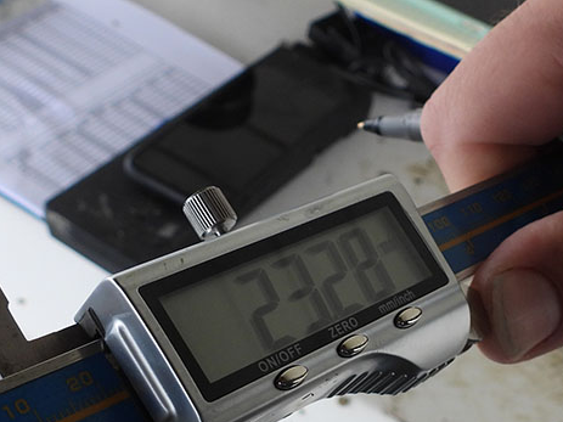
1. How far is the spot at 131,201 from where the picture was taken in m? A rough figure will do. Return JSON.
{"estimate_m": 0.63}
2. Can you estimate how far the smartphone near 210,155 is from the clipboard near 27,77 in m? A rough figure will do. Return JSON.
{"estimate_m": 0.17}
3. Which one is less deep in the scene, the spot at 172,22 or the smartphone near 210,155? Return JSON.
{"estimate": "smartphone near 210,155"}
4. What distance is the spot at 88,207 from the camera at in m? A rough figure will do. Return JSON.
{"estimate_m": 0.62}
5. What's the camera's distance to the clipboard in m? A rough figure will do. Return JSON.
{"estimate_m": 0.73}
